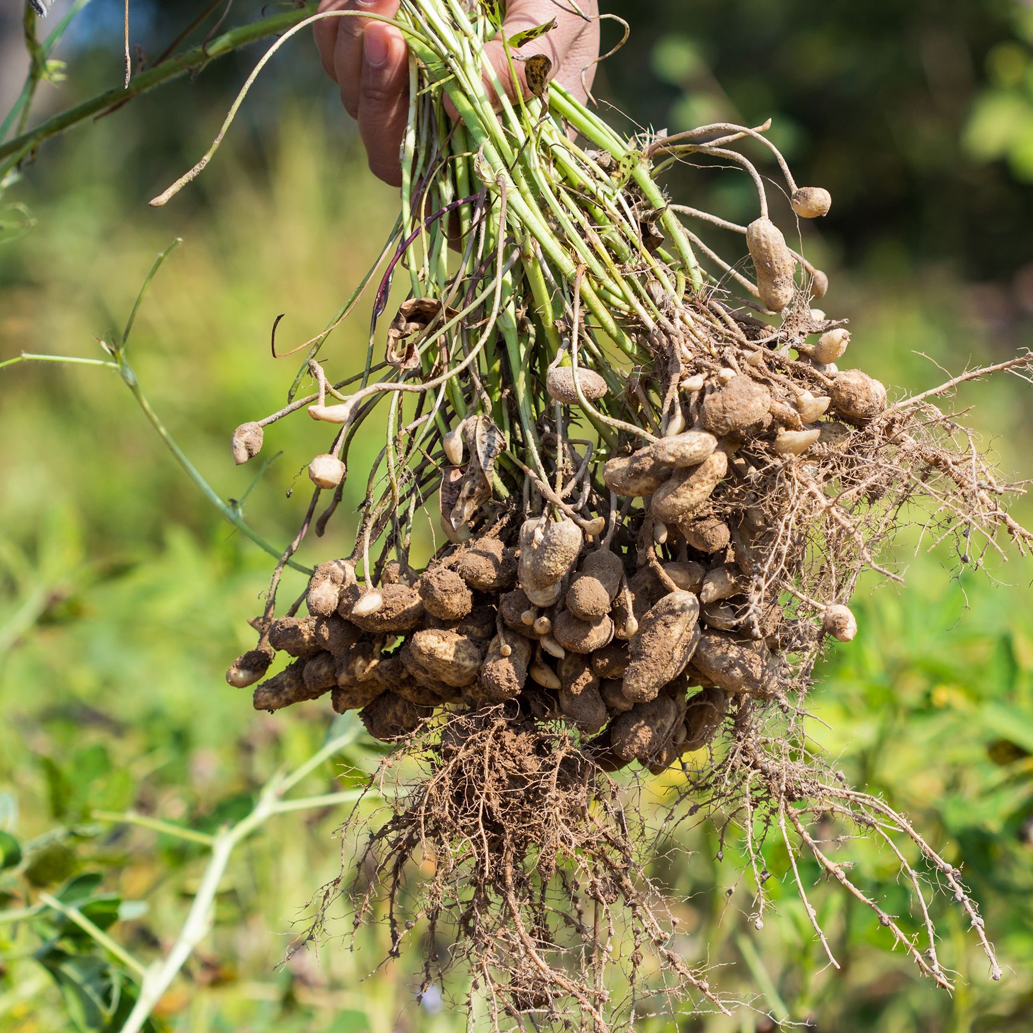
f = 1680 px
Question: Depth reading at the green stem at x=219, y=869?
(A) 30.3 cm (B) 57.0 cm (C) 16.1 cm
Answer: B

Question: Guess how far pixel x=572, y=256 is from the lens.
(A) 22.0 cm (B) 98.2 cm (C) 10.4 cm (D) 46.5 cm
Answer: D

Question: Tell me the distance from the camera to pixel x=847, y=709.
(A) 223.9 cm (B) 66.7 cm (C) 122.2 cm (D) 36.4 cm
Answer: B

Question: From where this photo was taken, how far away is pixel x=482, y=207?
(A) 47.0 cm (B) 96.4 cm
Answer: A

